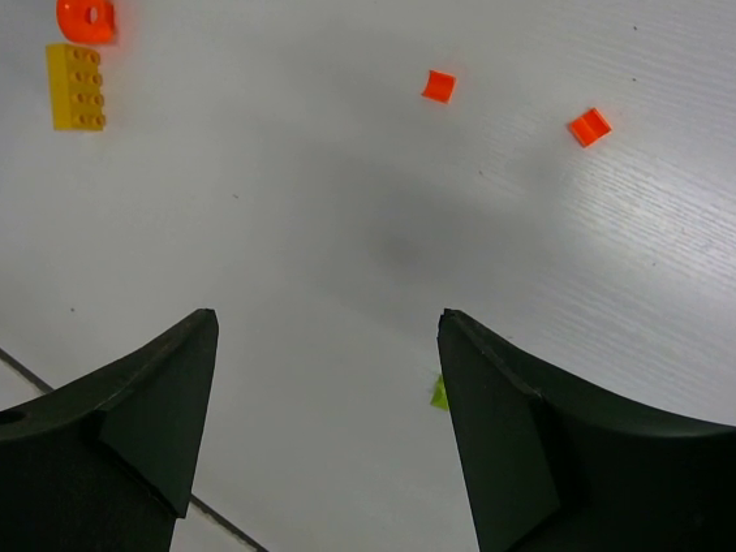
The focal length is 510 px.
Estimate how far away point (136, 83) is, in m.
0.40
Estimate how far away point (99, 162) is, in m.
0.42
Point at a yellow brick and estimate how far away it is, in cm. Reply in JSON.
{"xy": [73, 64], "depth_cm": 38.6}
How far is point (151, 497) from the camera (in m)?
0.10
